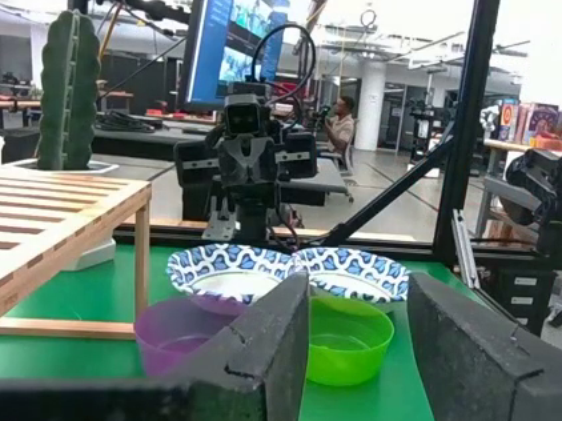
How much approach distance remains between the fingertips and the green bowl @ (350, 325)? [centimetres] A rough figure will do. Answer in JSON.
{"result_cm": 34}
